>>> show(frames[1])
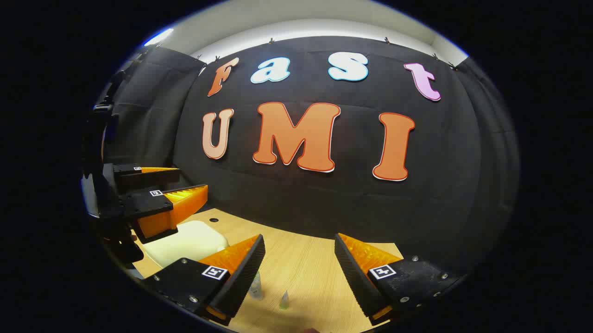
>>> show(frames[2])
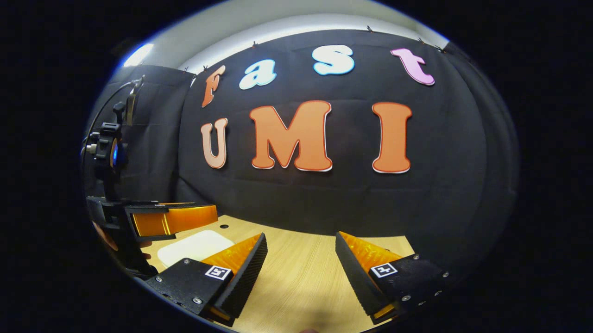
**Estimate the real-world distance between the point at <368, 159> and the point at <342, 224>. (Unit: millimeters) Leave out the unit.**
345

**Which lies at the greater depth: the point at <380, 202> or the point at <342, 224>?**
point at <342, 224>

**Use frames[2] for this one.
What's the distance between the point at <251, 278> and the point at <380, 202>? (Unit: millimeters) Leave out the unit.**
582

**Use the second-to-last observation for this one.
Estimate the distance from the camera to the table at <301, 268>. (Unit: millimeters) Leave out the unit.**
430

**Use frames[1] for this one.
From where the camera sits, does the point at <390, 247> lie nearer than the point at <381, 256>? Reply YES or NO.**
NO.

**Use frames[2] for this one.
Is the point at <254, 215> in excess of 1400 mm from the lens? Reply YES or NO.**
NO.

